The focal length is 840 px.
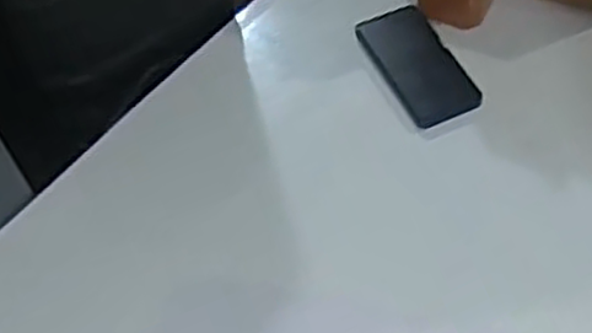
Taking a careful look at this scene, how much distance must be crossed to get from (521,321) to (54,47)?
545mm

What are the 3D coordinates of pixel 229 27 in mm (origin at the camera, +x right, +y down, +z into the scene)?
(-75, -161, 1006)

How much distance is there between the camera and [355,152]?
870 millimetres

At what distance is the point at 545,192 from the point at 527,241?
5.5cm

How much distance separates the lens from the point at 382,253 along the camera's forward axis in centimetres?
81.3

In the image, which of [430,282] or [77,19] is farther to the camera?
[77,19]

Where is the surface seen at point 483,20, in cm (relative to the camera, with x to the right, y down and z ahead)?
(21.2, -16.5, 94.0)

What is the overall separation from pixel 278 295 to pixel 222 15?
0.356 meters

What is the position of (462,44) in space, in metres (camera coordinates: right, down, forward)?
(0.181, -0.132, 0.905)

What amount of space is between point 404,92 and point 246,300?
0.273 metres

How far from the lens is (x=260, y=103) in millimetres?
926

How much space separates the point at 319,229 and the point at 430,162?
13.1cm

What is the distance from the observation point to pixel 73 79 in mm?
931

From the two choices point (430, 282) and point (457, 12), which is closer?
point (430, 282)

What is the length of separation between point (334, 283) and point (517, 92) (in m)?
0.274

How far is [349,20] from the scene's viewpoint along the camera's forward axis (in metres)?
0.981

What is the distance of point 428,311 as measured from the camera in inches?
30.68

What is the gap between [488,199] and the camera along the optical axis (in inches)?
31.98

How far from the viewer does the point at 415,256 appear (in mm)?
805

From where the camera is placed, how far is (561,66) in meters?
0.862
